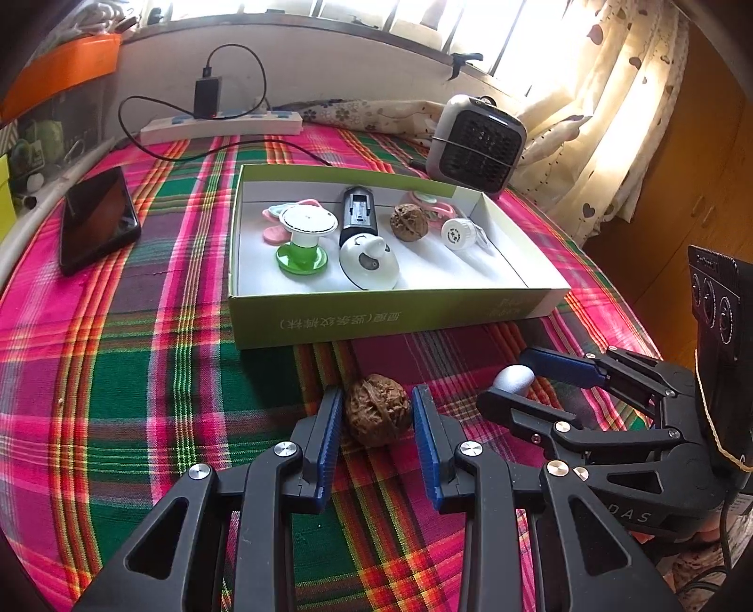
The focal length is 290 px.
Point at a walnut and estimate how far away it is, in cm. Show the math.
Location: (377, 408)
Opposite edges: (365, 376), (389, 443)
Span in pixels = √((389 - 365)² + (443 - 376)²) = 71 px
True span ≈ 2.9 cm
Depth = focal length × true span / span in pixels = 290 × 2.9 / 71 = 11.8 cm
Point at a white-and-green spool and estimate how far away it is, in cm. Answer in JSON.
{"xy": [306, 236], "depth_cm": 14.7}
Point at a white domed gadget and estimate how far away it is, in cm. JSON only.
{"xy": [370, 261], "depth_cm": 16.5}
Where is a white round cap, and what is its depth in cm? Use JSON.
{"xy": [454, 232], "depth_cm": 22.9}
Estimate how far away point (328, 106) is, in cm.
41.2
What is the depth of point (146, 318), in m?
0.121
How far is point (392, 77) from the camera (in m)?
0.424
